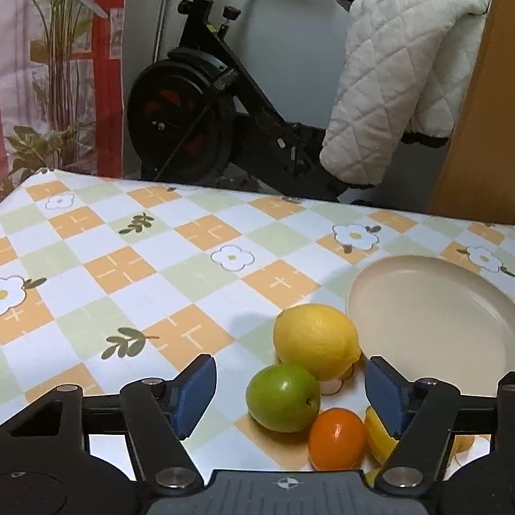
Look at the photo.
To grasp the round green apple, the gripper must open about 5 cm.
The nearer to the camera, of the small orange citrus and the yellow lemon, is the small orange citrus.
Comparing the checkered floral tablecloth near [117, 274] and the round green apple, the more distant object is the checkered floral tablecloth.
